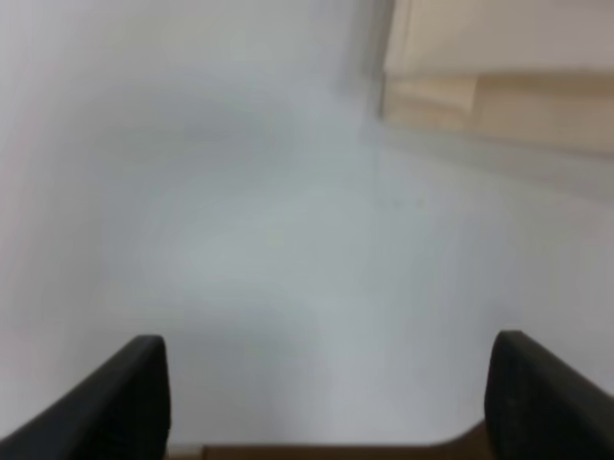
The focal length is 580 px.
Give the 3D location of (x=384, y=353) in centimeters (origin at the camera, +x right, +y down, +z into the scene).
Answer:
(4.2, 7.0, 34.1)

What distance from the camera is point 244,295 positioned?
0.351 meters

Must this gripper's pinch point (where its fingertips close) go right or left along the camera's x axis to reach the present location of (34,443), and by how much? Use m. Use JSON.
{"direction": "left", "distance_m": 0.043}

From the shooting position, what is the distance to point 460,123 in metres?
0.385

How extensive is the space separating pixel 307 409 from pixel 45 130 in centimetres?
24.7

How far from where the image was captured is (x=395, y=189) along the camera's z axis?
1.245 ft

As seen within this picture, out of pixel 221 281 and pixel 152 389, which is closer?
pixel 152 389

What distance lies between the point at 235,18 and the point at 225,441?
0.287 metres

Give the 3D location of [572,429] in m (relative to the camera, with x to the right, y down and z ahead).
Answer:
(0.039, 0.030, 0.089)

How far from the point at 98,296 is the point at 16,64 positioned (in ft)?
0.590

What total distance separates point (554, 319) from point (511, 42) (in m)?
0.178

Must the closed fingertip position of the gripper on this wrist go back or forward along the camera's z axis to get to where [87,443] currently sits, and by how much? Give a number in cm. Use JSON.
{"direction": "back", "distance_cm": 3.9}

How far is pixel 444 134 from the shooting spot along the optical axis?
0.394 metres

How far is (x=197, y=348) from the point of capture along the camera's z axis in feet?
1.110

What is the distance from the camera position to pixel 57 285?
13.75 inches

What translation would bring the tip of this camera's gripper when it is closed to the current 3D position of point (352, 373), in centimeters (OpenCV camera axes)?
(2.0, 5.1, 21.2)

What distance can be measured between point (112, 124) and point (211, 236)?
0.345 feet

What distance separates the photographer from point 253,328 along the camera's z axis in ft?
1.128

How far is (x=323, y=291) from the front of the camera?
1.159 ft

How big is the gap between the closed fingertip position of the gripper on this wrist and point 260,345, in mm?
222

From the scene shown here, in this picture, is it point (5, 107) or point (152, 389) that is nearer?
point (152, 389)

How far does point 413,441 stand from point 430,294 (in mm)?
85

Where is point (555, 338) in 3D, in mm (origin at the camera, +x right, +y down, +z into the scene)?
(144, 62, 347)

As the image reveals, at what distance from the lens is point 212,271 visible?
35.5cm
